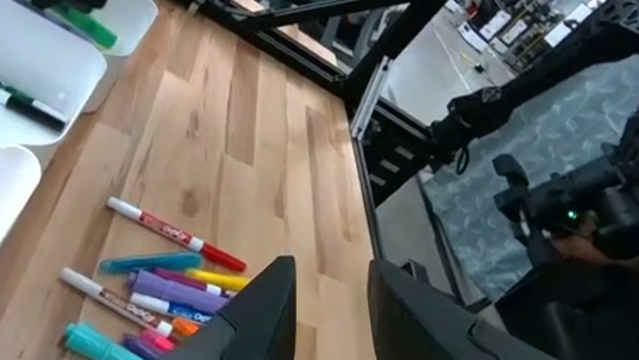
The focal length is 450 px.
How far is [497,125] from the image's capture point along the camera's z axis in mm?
869

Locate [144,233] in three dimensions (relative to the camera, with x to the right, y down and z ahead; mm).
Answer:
(-152, 46, 385)

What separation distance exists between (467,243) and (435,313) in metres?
2.684

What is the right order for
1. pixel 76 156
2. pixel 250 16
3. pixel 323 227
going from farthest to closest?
pixel 250 16, pixel 323 227, pixel 76 156

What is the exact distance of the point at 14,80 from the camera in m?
0.383

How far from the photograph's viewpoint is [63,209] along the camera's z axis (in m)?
0.351

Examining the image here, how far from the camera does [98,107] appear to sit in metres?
0.449

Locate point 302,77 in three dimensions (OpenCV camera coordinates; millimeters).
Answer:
(-31, -179, 807)

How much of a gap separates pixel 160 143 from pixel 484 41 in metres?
5.317

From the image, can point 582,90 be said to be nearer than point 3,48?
No

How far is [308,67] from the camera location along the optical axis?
0.812 metres

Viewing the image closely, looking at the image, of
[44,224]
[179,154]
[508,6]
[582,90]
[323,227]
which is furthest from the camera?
[508,6]

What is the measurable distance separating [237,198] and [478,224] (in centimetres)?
231.9

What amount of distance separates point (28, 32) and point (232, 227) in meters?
0.243

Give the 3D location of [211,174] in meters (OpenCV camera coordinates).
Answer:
(-0.118, -0.006, 0.492)

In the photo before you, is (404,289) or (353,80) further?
(353,80)

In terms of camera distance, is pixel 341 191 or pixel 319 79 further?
pixel 319 79

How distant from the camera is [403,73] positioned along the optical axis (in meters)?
3.784

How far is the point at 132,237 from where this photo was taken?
0.375 m

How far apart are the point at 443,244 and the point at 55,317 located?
2.631 m

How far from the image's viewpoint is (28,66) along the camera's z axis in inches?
14.79

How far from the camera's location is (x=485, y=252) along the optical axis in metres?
2.490

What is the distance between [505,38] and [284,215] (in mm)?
5215
